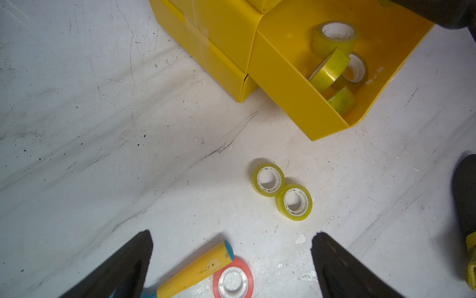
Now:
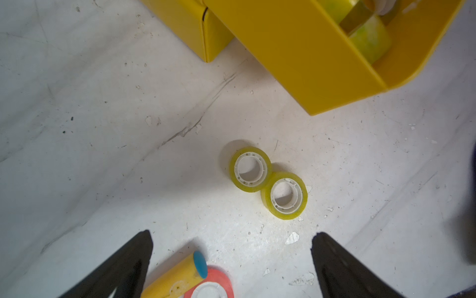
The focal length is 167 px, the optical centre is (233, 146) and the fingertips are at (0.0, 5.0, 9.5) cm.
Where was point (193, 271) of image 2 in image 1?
[225, 253]
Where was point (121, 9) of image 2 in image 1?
[183, 66]
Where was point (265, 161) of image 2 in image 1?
[279, 174]
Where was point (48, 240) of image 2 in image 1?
[118, 222]
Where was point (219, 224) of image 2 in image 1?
[243, 222]
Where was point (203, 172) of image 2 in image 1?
[233, 180]
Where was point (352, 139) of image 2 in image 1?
[347, 163]
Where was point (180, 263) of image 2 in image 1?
[212, 249]
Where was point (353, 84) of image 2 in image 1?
[332, 123]
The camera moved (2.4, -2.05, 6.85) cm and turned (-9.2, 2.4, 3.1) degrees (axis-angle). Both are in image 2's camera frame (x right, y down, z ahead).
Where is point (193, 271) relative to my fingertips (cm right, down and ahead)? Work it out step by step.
Same point in image 1: (225, 253)
Lens distortion: small
With the camera's turn undone = (225, 253) rotated by (9.2, -2.4, -3.1) degrees = (224, 219)
Disparity in y = 219 − 271 = -52 px
Pixels from centre = 219 − 146 = 73 px
Depth = (focal length × move down − pixels from centre × move ahead) / disparity = (167 × (-2.05) − 73 × 6.85) / (-52) = (-342.35 − 500.05) / (-52) = -842.4 / (-52) = 16.2 cm
Right of the camera ≈ -3.9 cm
Down from the camera ≈ 11.3 cm
From the fingertips = (right, down, depth) − fingertips = (-3.9, 11.3, 16.2) − (0.0, 5.0, 9.5) = (-3.9, 6.3, 6.7) cm
Would the fingertips close on that exact spot? no
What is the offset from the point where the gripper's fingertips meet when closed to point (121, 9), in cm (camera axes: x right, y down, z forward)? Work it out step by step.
Same point in image 1: (183, 66)
Lens distortion: small
With the camera's turn undone = (183, 66) rotated by (9.2, -2.4, -3.1) degrees = (164, 32)
Disparity in x = 164 − 121 = 43 px
Pixels from centre = 164 − 233 = -69 px
Depth = (focal length × move right − pixels from centre × move ahead) / disparity = (167 × 2.4 − (-69) × 6.85) / 43 = (400.8 − (-472.65)) / 43 = 873.45 / 43 = 20.3 cm
Right of the camera ≈ -13.7 cm
Down from the camera ≈ -15.6 cm
From the fingertips = (right, down, depth) − fingertips = (-13.7, -15.6, 20.3) − (0.0, 5.0, 9.5) = (-13.7, -20.6, 10.8) cm
Would the fingertips close on that exact spot? no
